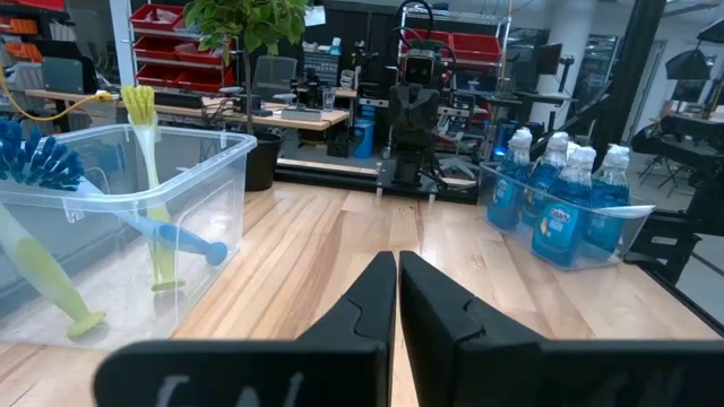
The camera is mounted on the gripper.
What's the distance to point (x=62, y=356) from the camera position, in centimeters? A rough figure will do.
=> 30 centimeters.
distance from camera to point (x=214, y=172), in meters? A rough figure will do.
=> 0.34 meters.
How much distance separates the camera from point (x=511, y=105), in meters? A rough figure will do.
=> 3.97 meters.
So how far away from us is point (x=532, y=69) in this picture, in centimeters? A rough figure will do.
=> 408 centimeters.
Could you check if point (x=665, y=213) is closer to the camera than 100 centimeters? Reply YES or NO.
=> YES.
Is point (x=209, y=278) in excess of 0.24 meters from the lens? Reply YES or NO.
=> YES.
